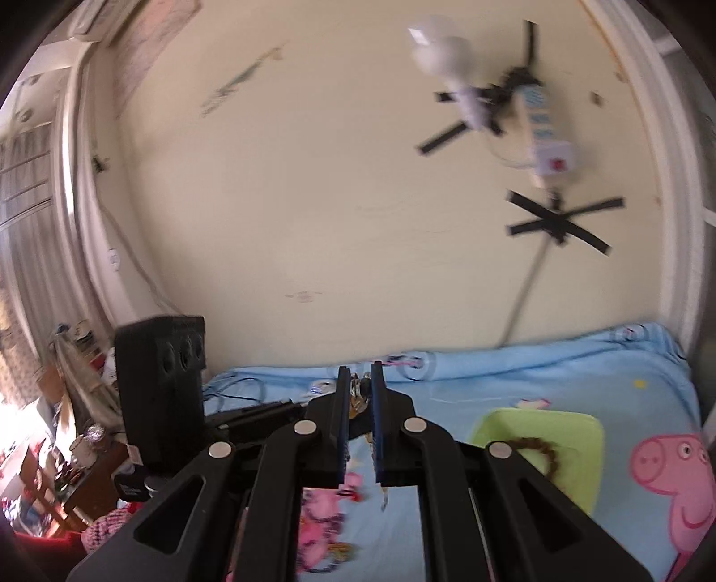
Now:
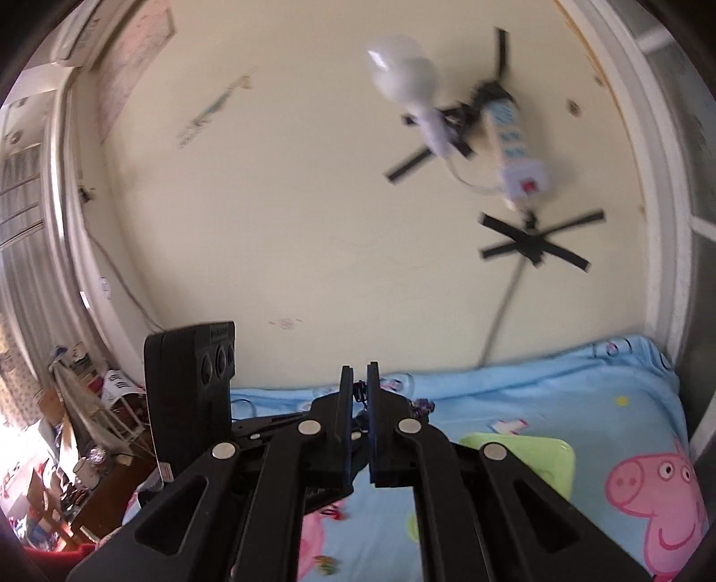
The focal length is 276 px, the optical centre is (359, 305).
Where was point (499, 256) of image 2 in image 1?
[525, 234]
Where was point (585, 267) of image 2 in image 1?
[605, 251]
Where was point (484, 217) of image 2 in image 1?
[513, 195]
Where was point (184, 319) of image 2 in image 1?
[195, 293]
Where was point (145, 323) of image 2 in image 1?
[153, 298]
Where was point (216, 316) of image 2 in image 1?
[228, 290]
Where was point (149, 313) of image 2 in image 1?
[157, 287]
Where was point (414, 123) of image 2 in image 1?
[450, 99]
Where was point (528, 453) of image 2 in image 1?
[554, 429]
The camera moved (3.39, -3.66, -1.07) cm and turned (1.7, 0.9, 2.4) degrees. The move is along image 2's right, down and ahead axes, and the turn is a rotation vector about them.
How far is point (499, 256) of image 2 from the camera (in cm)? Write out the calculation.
Same point in image 1: (525, 234)
Lens distortion: too large to triangulate
Depth ~ 38.3 cm
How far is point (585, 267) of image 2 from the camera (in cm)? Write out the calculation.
Same point in image 1: (605, 251)
Lens distortion: too large to triangulate
Depth ~ 33.3 cm
